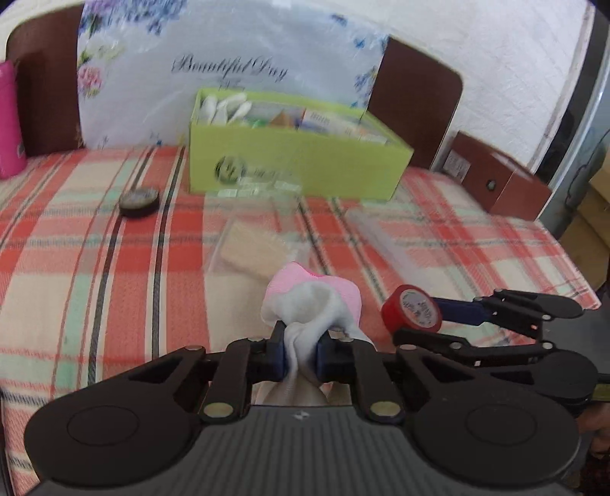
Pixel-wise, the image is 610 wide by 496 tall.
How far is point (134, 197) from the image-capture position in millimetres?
255

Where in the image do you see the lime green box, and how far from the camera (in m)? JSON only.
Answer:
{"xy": [297, 152], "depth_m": 0.305}

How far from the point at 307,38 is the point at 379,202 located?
0.911ft

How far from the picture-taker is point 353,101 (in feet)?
1.409

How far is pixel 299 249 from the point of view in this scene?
286 millimetres

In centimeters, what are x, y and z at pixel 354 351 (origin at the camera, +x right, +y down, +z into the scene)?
(1.9, 3.3, 9.5)

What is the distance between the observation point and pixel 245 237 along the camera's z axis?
28.0 cm

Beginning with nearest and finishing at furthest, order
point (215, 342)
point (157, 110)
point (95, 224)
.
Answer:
point (215, 342) < point (95, 224) < point (157, 110)

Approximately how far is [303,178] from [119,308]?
0.811 feet

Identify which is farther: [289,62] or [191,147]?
[289,62]

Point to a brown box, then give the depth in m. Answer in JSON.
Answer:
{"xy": [499, 179], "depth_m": 0.453}

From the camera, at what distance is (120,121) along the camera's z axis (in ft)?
1.114

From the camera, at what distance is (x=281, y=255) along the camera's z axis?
0.274 m

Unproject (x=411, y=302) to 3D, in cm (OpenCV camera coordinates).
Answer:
(8.5, 3.4, 20.5)

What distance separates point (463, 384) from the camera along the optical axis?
0.063 metres

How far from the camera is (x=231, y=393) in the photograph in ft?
0.218

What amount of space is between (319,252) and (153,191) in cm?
18.9

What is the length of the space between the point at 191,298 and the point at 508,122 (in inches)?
33.16

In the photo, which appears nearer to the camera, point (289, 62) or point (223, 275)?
point (223, 275)
